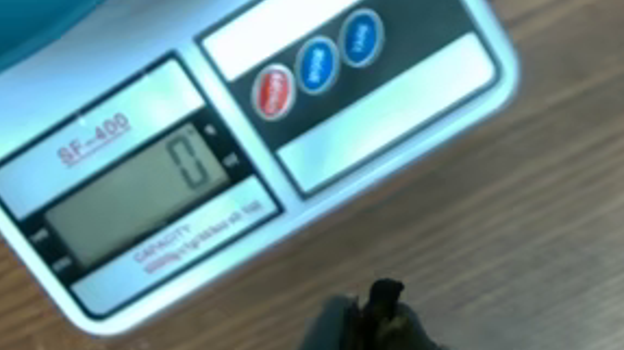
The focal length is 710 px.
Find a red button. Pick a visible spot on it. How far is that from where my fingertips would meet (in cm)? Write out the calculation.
Where the fingertips would meet: at (369, 334), depth: about 9.5 cm
Red button: at (275, 92), depth: about 19.6 cm
Ahead = object depth - fingertip depth = 19.6 - 9.5 = 10.1 cm
Right of the fingertips: about -2.7 cm
Down from the fingertips: about -3.1 cm
Distance = sqrt(ahead^2 + right^2 + down^2) = sqrt(10.1^2 + (-2.7)^2 + (-3.1)^2) = 10.9 cm
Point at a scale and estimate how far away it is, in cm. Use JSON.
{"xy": [294, 53], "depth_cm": 19.4}
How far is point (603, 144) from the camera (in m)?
0.214
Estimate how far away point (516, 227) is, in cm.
21.7
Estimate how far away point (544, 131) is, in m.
0.214
